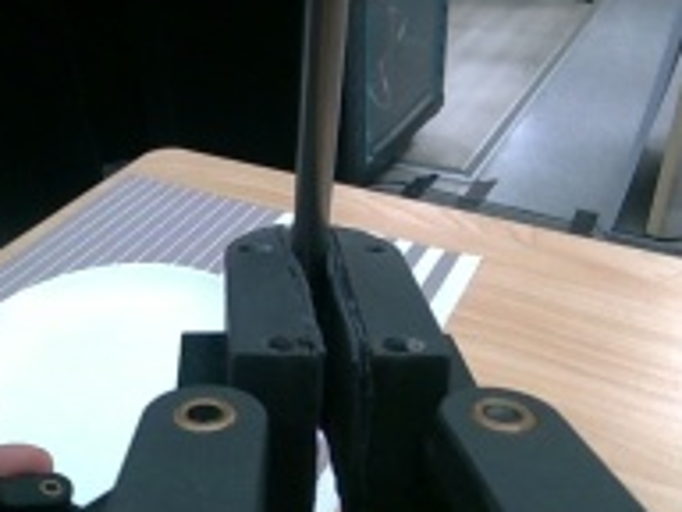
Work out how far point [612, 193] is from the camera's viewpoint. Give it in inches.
Approx. 75.6 inches

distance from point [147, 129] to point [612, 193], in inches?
Approx. 43.3 inches

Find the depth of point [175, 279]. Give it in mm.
Approx. 480 millimeters

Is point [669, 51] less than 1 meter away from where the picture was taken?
No

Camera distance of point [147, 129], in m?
Approx. 1.630 meters

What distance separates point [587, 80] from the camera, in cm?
Approx. 251.9 centimeters

